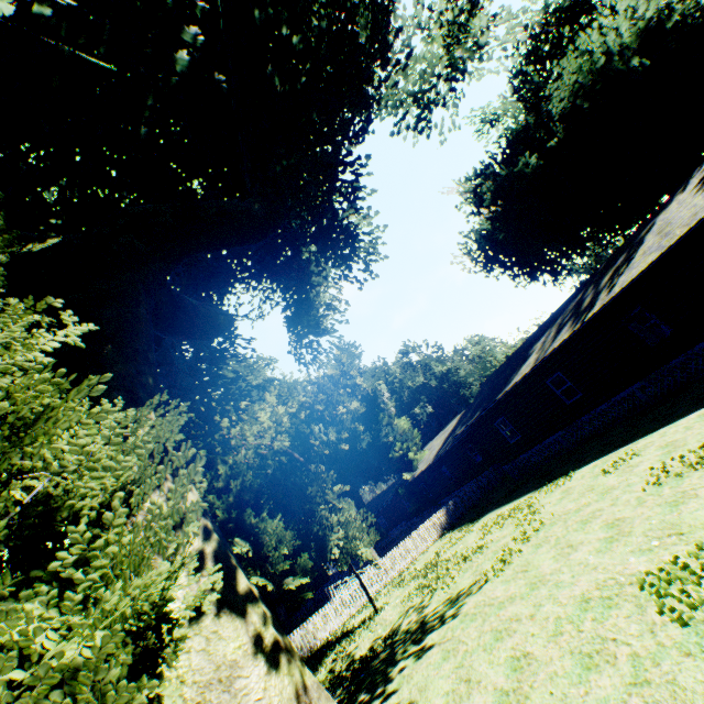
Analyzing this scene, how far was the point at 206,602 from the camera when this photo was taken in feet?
10.2

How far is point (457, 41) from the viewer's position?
15.9 m

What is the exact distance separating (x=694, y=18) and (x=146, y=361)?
33.0 metres

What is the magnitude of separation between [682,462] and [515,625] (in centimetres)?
555

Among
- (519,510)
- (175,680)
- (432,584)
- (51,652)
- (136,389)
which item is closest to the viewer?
(51,652)

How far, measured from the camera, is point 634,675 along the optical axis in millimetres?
4055

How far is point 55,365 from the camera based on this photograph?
7.44m

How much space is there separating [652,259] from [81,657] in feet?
59.7

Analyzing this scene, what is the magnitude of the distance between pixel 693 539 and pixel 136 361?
11047 mm

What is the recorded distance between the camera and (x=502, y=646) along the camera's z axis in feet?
21.3

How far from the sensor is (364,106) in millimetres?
15047

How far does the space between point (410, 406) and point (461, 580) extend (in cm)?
3694

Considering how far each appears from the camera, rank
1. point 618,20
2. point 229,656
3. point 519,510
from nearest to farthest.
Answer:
point 229,656 < point 519,510 < point 618,20

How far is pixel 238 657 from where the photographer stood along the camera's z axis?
509 centimetres

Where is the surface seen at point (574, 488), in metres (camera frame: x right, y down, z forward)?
(7.82, 4.81, 12.35)

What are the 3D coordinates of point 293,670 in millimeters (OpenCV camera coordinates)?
(-905, 4895, 5410)

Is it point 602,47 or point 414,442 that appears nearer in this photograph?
point 602,47

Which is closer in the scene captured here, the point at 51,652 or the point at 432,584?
the point at 51,652

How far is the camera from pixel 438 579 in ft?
45.6

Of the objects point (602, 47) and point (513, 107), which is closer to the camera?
point (602, 47)

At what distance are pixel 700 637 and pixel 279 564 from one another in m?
30.6

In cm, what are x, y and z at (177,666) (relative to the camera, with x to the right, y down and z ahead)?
(-132, 237, 266)

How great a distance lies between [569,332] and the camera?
55.0 ft
